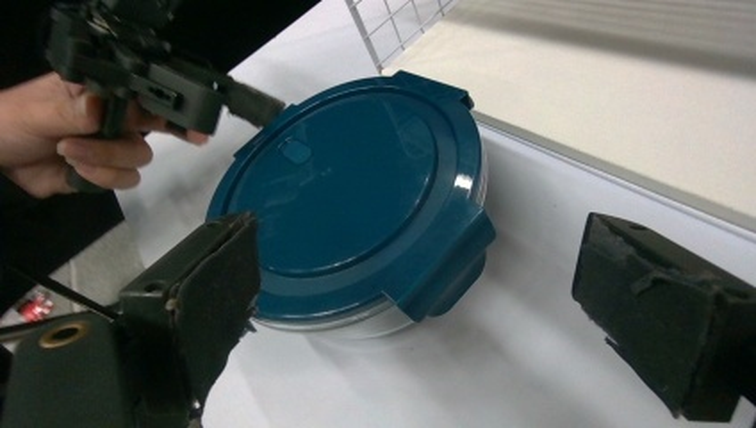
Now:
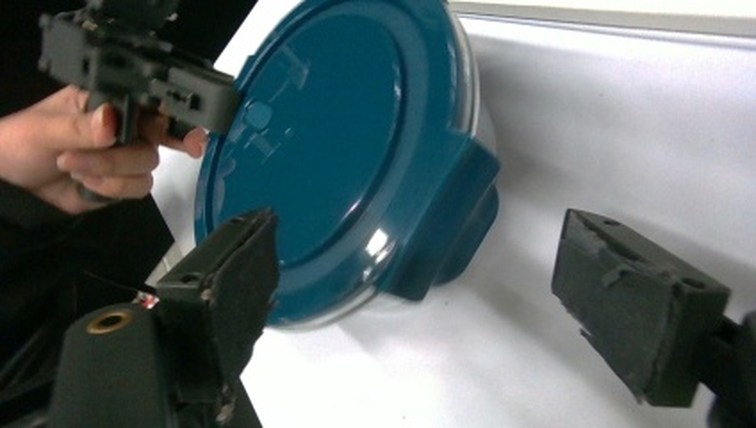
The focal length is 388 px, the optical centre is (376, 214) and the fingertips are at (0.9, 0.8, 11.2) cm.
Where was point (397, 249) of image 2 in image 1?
[410, 280]
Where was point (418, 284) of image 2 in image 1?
[421, 309]
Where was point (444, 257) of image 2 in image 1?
[441, 296]
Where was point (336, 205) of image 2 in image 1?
[360, 238]
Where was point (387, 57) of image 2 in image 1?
[424, 141]
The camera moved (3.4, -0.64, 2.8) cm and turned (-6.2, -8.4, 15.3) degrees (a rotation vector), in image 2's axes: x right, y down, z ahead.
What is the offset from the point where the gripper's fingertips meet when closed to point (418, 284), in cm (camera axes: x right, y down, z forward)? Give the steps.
In image 1: (421, 309)
Lens distortion: small
With the camera's turn undone = (421, 309) rotated by (6.2, 8.4, -15.3) degrees = (497, 245)
Shift in x = 497 − 418 = 79 px
Pixels from centre = 497 − 376 = 121 px
Depth = (focal length × move right − pixels from centre × move ahead) / shift = (388 × 3.4 − 121 × 2.8) / 79 = (1319.2 − 338.8) / 79 = 980.4 / 79 = 12.4 cm
Right of the camera = (x − centre x) × depth / focal length = (418 − 376) × 12.4 / 388 = 1.3 cm
Down from the camera = (y − centre y) × depth / focal length = (284 − 214) × 12.4 / 388 = 2.2 cm
From the fingertips = (right, down, depth) − fingertips = (1.3, 2.2, 12.4) − (0.9, 0.8, 11.2) = (0.4, 1.4, 1.2) cm
Between the fingers? maybe
